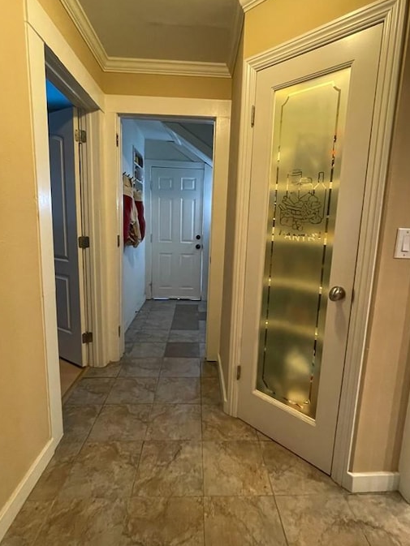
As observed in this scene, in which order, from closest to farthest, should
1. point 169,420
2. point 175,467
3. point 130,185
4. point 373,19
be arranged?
point 373,19
point 175,467
point 169,420
point 130,185

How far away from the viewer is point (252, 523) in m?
1.18

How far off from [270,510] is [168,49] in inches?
107

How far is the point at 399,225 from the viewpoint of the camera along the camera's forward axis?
3.67 ft

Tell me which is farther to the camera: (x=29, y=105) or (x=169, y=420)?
(x=169, y=420)

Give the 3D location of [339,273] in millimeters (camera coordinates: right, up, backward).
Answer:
(599, 2, -1241)

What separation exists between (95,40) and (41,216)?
1.36 m

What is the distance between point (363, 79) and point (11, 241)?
153 centimetres

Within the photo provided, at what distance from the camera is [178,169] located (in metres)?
4.22

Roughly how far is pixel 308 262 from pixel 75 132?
1.85 m

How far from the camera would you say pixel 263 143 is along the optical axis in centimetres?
144

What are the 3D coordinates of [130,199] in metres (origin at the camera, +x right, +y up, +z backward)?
(-0.80, 0.79, -3.03)

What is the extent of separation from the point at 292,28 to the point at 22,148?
1313 millimetres

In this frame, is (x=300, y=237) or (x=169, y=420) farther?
(x=169, y=420)

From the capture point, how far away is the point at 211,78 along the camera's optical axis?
213 centimetres

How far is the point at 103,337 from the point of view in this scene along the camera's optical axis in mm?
2355

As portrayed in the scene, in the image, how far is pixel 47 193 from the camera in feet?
4.45

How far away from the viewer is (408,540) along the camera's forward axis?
1129mm

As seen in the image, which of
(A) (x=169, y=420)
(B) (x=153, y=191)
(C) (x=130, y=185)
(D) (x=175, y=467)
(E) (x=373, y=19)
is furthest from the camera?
(B) (x=153, y=191)

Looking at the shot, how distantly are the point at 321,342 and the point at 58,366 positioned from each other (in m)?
1.36

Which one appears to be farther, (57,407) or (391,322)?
(57,407)

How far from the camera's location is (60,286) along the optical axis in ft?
7.68

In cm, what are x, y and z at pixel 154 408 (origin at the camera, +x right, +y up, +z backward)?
(-33, -88, -189)
